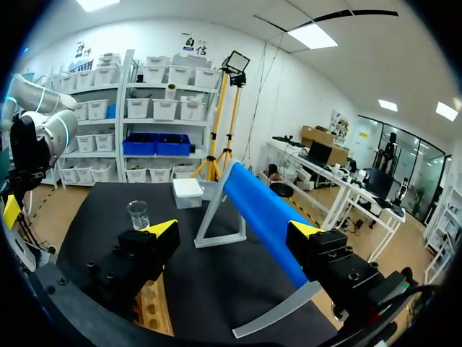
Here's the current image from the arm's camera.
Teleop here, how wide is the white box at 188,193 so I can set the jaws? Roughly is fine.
0.11 metres
